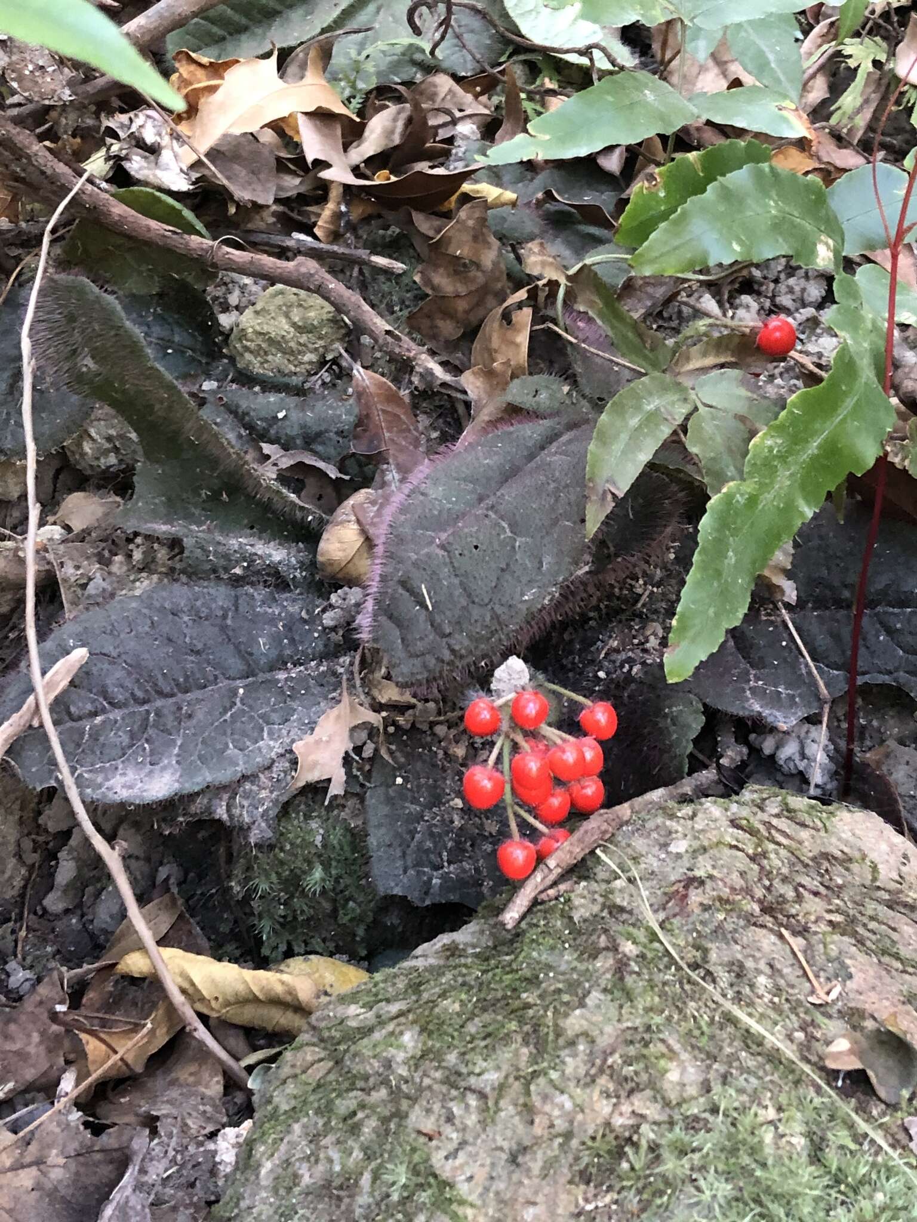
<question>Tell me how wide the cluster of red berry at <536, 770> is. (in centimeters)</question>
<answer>3.2 centimeters</answer>
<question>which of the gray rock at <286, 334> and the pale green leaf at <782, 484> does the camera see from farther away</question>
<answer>My answer is the gray rock.</answer>
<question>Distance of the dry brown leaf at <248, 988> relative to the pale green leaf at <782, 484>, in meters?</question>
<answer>Close to 0.180 meters.</answer>
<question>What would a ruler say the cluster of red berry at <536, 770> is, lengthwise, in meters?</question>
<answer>I'd put the cluster of red berry at <536, 770> at 0.047 meters.</answer>
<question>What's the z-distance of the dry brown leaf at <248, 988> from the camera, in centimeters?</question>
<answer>28.8 centimeters, roughly.</answer>
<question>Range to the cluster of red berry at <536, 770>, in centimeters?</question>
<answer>26.4 centimeters, roughly.</answer>
